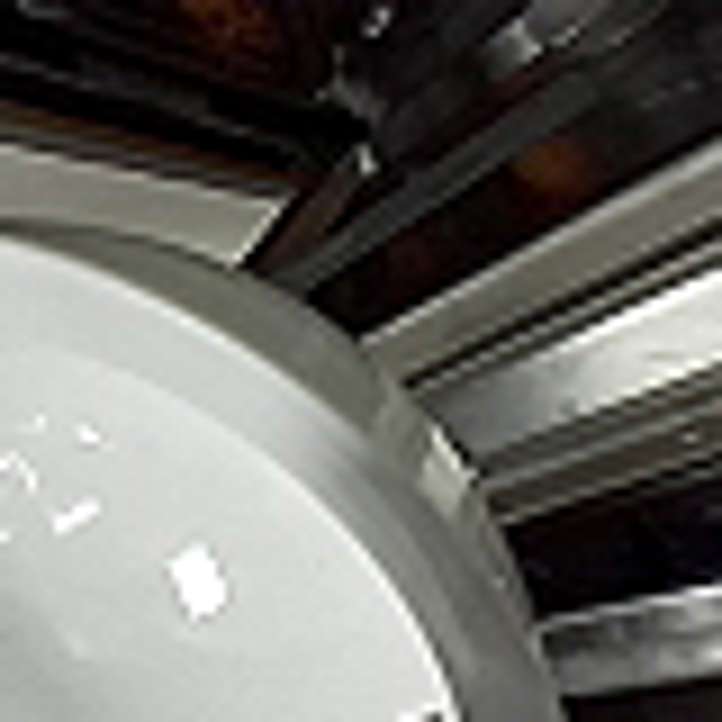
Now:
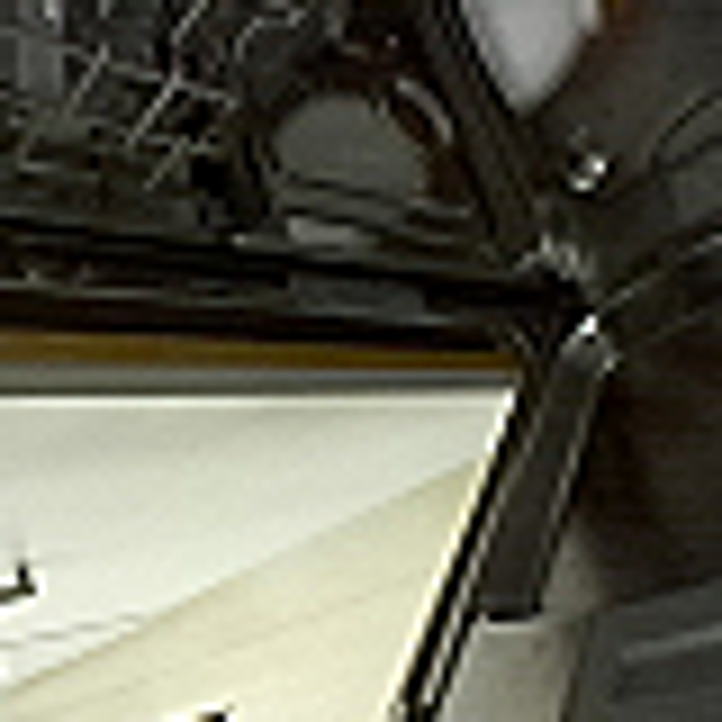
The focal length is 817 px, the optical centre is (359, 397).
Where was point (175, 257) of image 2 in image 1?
out of view
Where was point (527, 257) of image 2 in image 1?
[320, 93]
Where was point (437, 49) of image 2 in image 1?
out of view
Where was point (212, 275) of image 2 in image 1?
[1, 38]
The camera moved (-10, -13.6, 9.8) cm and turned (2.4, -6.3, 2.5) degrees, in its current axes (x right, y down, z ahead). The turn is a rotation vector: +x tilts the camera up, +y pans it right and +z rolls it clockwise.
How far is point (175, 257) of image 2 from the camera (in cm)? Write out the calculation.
In image 1: out of view, so can't triangulate
Depth ≈ 45.4 cm
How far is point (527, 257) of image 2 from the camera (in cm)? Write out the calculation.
In image 1: (320, 93)
Lens distortion: small
Corrected for the turn = (320, 93) rotated by (-2.4, 6.3, -2.5) degrees = (398, 131)
Parallax in x = 398 − 527 = -129 px
Pixels from centre = 398 − 359 = 39 px
Depth = (focal length × move right − pixels from centre × move ahead) ÷ parallax = (817 × (-10) − 39 × 9.8) ÷ (-129) = (-8170 − 382.2) ÷ (-129) = -8552.2 ÷ (-129) = 66.3 cm
